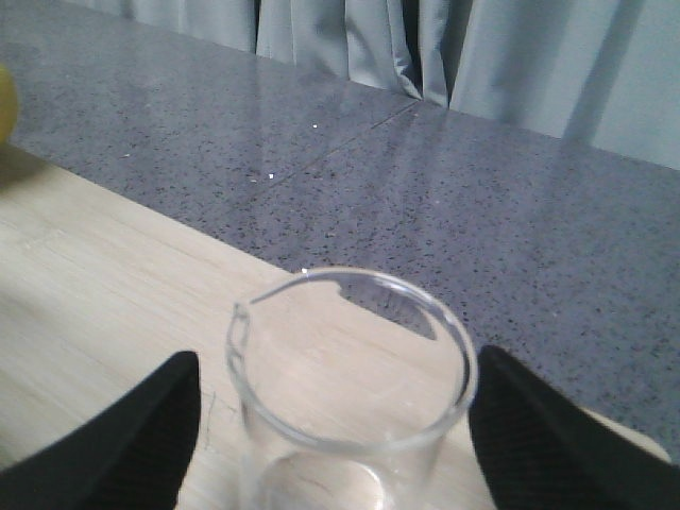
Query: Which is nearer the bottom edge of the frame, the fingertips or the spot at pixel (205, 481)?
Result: the spot at pixel (205, 481)
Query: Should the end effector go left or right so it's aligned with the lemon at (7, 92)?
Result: left
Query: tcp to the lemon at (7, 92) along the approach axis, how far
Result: 6.1 inches
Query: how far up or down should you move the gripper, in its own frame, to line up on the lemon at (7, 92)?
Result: up by 2.0 inches
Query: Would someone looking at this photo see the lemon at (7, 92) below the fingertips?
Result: no
